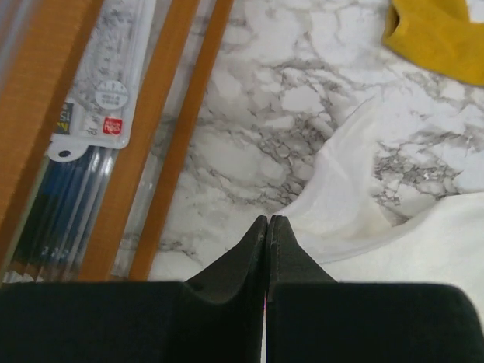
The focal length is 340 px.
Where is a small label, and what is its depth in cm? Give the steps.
Location: (110, 90)
Edges: (95, 95), (128, 95)
Size in the image = 128 - 95 = 33 px
True size ≈ 2.5 cm
Depth = focal length × true size / size in the image = 340 × 2.5 / 33 = 25.8 cm
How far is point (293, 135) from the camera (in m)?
0.447
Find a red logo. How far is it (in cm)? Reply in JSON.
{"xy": [113, 123], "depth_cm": 25.7}
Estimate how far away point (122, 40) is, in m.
0.269
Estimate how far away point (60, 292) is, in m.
0.033
